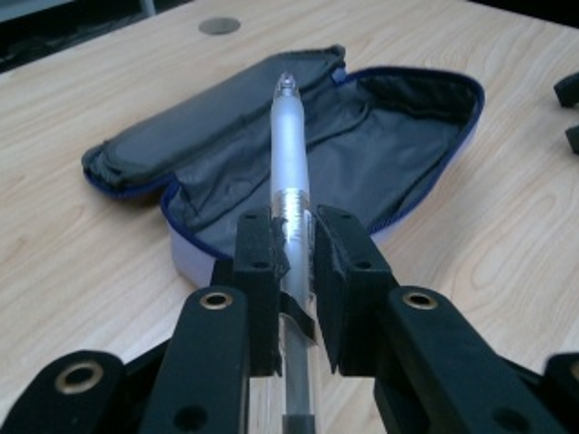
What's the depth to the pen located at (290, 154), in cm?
Approximately 12.8 cm.
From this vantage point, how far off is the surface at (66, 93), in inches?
Approximately 14.2 in.
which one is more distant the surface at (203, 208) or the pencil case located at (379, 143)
The pencil case located at (379, 143).
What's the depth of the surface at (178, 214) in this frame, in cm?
Approximately 23.6 cm.
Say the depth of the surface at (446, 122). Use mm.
Approximately 296 mm.
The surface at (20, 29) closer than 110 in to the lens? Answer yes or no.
Yes.
